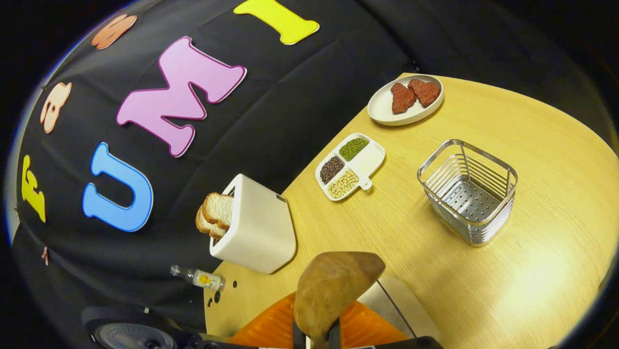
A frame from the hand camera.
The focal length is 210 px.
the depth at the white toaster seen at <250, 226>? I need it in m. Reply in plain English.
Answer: The distance between the lens and the white toaster seen at <250, 226> is 0.381 m.
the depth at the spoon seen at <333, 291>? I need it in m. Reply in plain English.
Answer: The distance between the lens and the spoon seen at <333, 291> is 0.084 m.
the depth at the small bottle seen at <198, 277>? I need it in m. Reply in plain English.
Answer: The distance between the lens and the small bottle seen at <198, 277> is 0.529 m.
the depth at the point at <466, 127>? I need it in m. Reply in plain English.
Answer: The distance between the lens and the point at <466, 127> is 0.294 m.
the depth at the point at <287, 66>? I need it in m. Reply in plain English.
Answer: The distance between the lens and the point at <287, 66> is 0.597 m.
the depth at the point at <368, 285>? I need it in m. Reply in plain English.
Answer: The distance between the lens and the point at <368, 285> is 0.089 m.
